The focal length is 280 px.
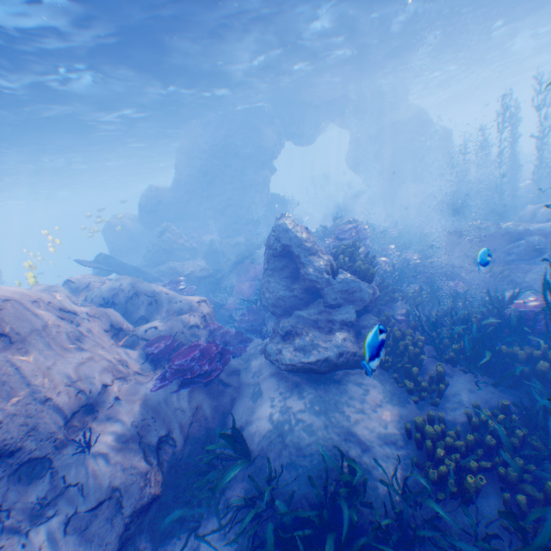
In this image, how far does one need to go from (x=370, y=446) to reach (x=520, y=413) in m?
2.94

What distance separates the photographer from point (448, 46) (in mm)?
20391

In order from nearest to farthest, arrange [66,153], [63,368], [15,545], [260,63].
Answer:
1. [15,545]
2. [63,368]
3. [260,63]
4. [66,153]

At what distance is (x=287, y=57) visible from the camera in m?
16.1

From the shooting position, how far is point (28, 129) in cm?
1748

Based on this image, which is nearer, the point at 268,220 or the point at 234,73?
the point at 234,73

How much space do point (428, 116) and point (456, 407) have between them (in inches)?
1099

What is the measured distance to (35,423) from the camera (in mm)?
5418

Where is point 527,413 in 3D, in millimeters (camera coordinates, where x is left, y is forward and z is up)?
(-5070, 5547, -2782)

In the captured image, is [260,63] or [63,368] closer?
[63,368]

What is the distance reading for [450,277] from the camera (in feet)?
41.7

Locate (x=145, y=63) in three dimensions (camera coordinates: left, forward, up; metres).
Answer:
(6.22, 13.22, 10.18)

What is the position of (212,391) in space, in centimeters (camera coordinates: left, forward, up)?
(174, 759, -319)

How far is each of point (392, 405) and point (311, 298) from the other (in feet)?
14.1

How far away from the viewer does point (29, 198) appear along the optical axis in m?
41.9

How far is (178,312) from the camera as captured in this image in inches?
415

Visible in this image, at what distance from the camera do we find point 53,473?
208 inches

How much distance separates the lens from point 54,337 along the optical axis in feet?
22.9

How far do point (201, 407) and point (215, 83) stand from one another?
18.6 meters

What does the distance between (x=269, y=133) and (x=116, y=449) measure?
79.7 ft

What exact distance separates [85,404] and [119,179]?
4681 centimetres

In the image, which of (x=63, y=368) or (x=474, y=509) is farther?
(x=63, y=368)

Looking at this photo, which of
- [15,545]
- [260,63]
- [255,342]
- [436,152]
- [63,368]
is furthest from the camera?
[436,152]
